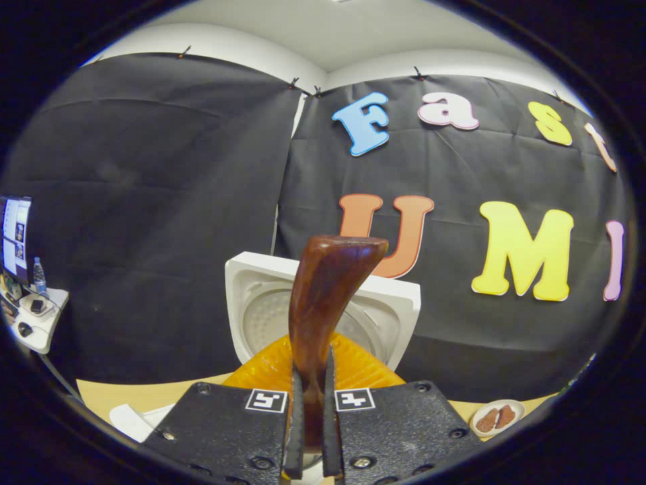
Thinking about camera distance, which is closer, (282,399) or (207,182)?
(282,399)

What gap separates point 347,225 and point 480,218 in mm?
453

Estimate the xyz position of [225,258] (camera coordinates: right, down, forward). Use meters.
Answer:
(-0.379, 0.069, 0.777)

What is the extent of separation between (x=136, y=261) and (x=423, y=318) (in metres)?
0.985

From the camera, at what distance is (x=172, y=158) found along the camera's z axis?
690 millimetres

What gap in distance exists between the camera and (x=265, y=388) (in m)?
0.072

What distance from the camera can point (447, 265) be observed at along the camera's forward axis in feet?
1.811

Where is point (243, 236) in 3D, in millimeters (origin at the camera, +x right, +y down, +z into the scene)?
(-319, -27, 828)

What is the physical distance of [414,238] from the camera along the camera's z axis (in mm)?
623

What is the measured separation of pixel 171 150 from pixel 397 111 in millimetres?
982

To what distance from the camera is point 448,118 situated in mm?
591

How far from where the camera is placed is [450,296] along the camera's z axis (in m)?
0.524

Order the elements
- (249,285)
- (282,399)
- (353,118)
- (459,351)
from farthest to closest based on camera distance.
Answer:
(353,118), (459,351), (249,285), (282,399)

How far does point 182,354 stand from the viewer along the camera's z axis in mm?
626

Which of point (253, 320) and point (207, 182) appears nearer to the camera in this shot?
point (253, 320)

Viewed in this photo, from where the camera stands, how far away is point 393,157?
706 mm

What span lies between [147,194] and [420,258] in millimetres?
1004

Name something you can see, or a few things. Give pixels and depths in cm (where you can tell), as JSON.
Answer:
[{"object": "plate", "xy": [497, 418]}, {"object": "lid", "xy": [256, 302], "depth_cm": 24.2}]
